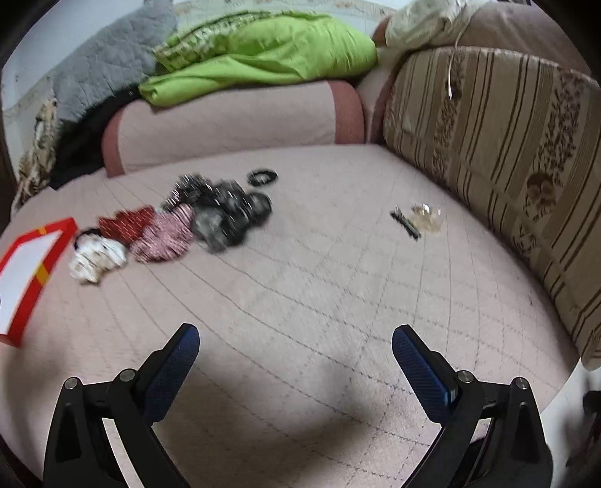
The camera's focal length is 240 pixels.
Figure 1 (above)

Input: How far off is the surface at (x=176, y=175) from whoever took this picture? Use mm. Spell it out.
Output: Four hundred thirty-seven millimetres
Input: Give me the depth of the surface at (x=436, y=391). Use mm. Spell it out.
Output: Fifty-nine millimetres
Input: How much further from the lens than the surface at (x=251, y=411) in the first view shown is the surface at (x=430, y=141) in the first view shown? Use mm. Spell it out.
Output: Three hundred three millimetres
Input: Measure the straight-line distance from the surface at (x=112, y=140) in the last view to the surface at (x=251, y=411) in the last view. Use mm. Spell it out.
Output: Seven hundred fifty-one millimetres
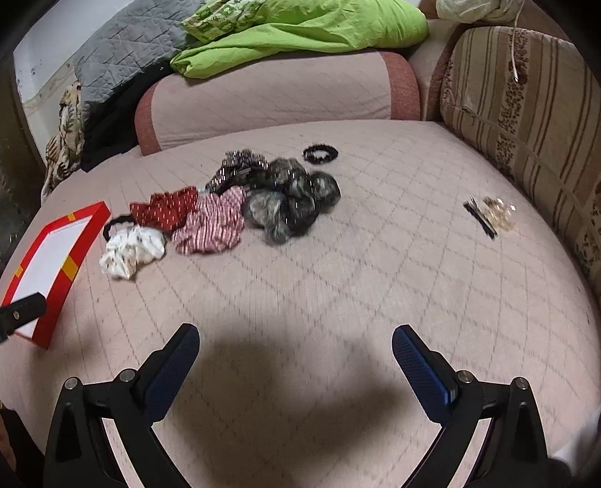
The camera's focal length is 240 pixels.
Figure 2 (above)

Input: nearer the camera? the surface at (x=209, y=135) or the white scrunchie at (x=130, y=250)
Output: The white scrunchie at (x=130, y=250)
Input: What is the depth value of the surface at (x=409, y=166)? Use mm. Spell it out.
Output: Three hundred fourteen millimetres
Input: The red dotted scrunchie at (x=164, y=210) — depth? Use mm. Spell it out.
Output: Two hundred thirty-five millimetres
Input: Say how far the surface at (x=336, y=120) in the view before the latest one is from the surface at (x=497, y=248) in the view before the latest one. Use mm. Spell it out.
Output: Five hundred thirteen millimetres
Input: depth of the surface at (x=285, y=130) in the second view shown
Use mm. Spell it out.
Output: Four hundred fifty-four millimetres
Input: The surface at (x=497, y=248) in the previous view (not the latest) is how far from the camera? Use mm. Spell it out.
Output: Two hundred sixty-seven millimetres
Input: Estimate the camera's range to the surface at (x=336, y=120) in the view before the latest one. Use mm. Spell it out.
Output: Five hundred eighty-four millimetres
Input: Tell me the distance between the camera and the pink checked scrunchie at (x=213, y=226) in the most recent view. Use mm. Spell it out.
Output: Two hundred nineteen millimetres
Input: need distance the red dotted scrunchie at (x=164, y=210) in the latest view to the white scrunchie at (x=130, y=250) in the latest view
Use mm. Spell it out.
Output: Sixty-two millimetres
